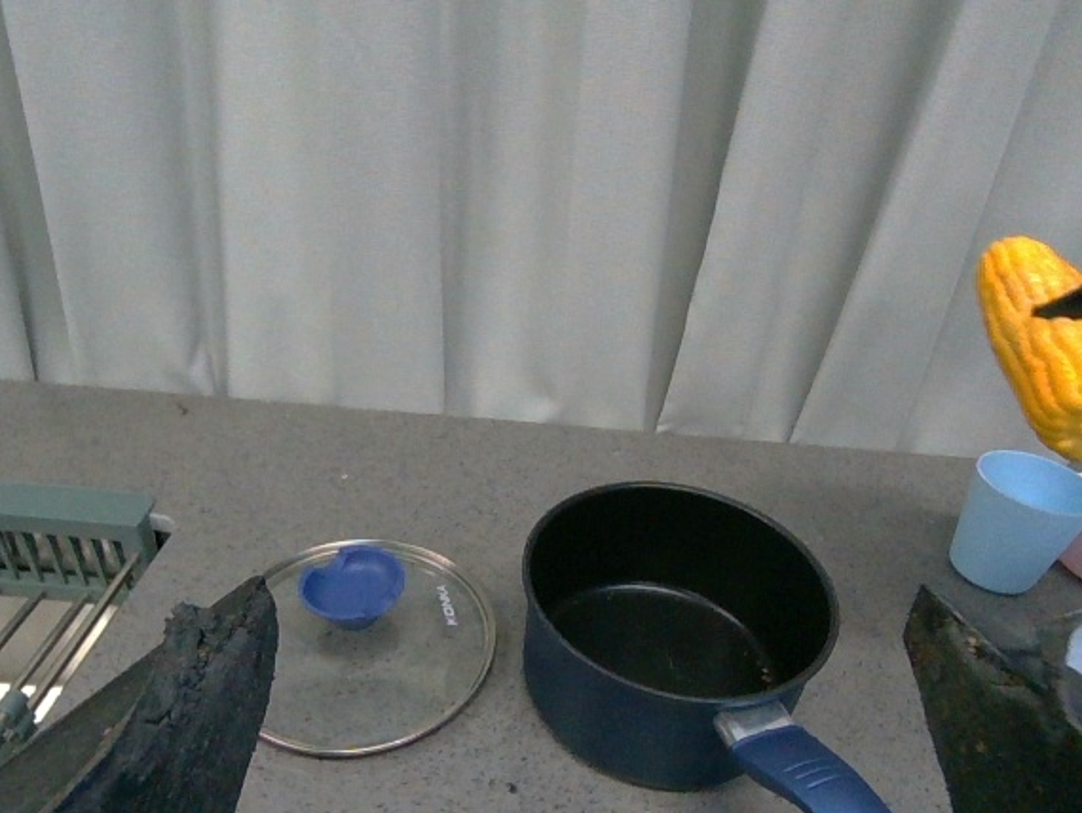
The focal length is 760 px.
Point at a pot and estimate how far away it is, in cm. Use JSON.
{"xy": [682, 622], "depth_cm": 50.1}
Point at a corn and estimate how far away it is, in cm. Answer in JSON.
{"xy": [1062, 365], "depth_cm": 31.7}
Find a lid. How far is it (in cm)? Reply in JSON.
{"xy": [388, 635], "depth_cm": 48.1}
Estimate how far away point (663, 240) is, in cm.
61.1
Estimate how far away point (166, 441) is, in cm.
65.6
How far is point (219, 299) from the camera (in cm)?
68.0
